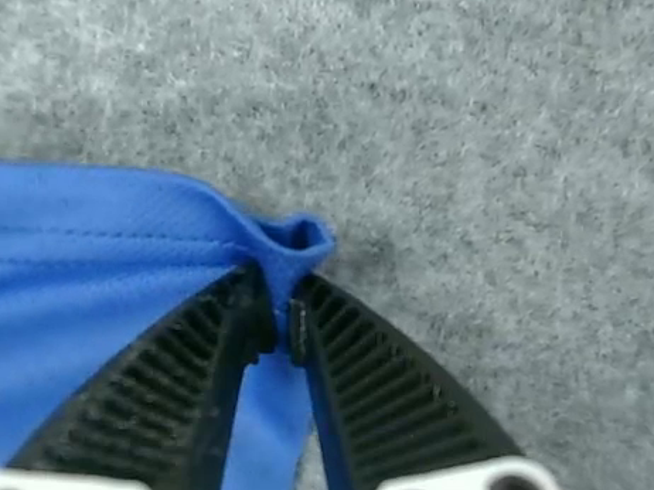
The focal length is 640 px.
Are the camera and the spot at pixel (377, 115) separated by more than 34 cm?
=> no
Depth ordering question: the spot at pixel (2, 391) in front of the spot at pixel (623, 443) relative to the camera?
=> yes
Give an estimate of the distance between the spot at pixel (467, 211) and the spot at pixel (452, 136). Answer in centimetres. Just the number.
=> 1.7
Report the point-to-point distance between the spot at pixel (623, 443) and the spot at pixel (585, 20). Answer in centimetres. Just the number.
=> 9.9
